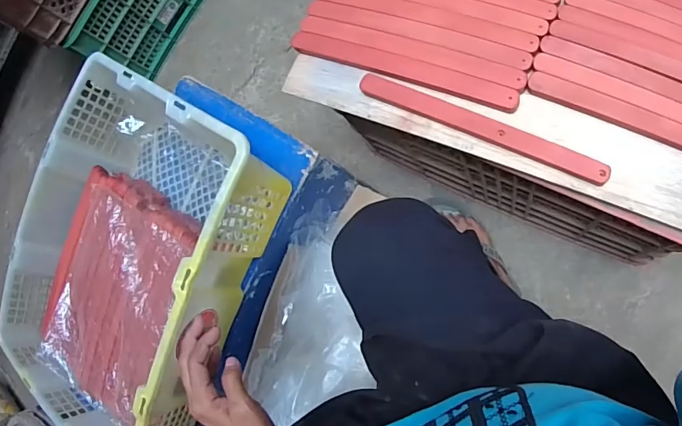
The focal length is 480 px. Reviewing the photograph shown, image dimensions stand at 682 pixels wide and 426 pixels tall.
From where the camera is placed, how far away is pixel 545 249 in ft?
2.567

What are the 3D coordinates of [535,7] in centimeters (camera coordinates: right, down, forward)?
(22.2, -25.1, 49.8)

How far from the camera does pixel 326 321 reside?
0.731 metres

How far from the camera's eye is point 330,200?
70.7cm

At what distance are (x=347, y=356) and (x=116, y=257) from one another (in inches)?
14.84

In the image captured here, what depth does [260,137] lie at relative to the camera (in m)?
0.649

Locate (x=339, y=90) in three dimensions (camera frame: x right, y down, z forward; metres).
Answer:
(-0.005, -0.152, 0.586)

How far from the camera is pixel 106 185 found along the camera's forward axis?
24.84 inches

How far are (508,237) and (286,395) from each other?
1.534ft

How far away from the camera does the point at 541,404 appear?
0.746 feet

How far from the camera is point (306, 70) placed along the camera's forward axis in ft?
1.990

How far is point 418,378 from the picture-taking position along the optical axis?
1.360ft

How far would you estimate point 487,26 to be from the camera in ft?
1.690

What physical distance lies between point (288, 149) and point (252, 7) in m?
0.612

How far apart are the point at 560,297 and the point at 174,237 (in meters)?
0.629

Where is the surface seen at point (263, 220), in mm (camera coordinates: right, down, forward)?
(-100, 10, 609)
